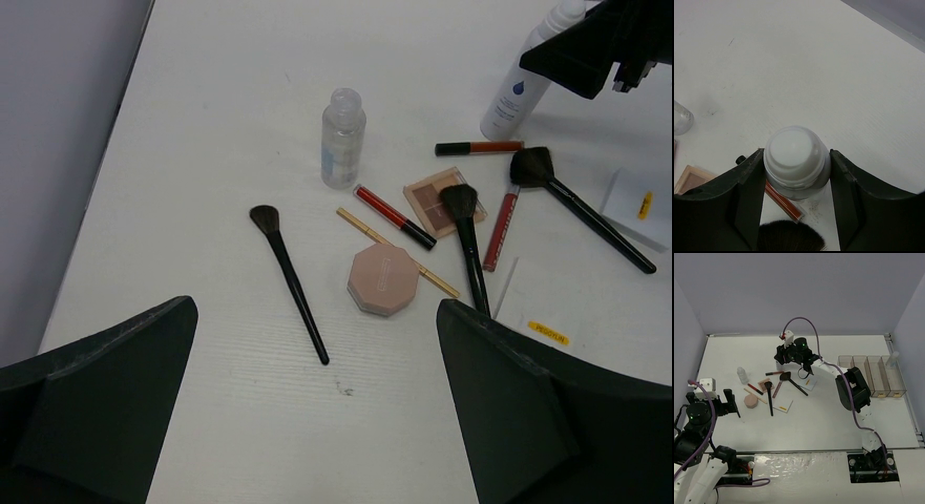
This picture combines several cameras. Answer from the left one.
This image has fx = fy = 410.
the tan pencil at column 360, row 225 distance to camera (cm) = 42.6
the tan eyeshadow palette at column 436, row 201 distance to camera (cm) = 43.7
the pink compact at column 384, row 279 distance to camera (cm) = 38.0
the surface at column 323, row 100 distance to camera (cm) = 49.3
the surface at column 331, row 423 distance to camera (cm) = 35.9
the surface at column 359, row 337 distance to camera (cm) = 38.8
